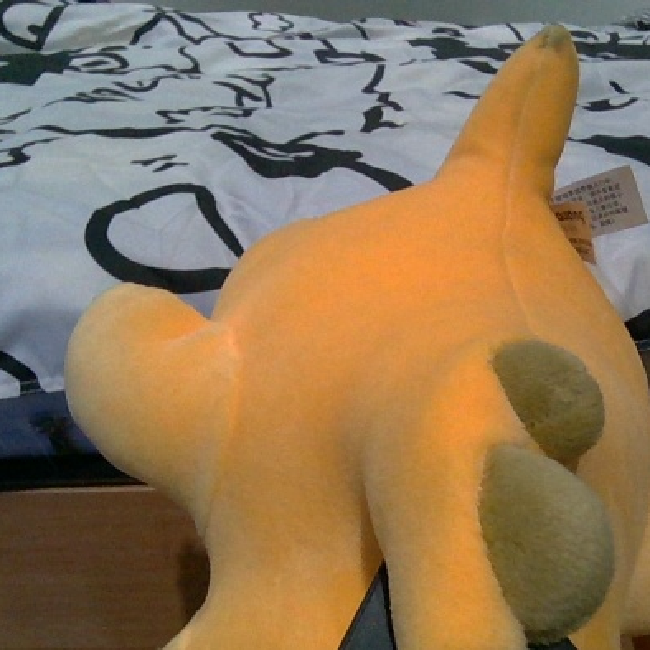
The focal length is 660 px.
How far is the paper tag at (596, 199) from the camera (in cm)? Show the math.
True size ≈ 2.5 cm
Edges: (589, 179), (608, 233)
Size in pixels = √((608 - 589)² + (233 - 179)²) = 57 px
Depth = focal length · true size / size in pixels = 660 · 2.5 / 57 = 28.9 cm
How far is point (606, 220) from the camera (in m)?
0.28
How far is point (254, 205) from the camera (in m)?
0.30
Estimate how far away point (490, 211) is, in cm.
16.1
